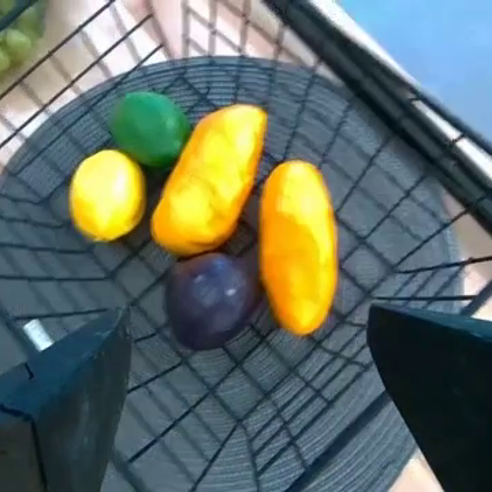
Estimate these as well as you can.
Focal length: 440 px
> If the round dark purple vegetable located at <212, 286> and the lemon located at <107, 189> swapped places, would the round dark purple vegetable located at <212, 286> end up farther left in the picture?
yes
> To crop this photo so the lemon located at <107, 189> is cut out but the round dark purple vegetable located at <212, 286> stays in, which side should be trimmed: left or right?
left
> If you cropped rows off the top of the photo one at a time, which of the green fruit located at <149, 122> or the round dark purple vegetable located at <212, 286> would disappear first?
the green fruit
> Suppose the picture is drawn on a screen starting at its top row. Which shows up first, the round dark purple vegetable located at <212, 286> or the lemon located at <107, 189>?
the lemon
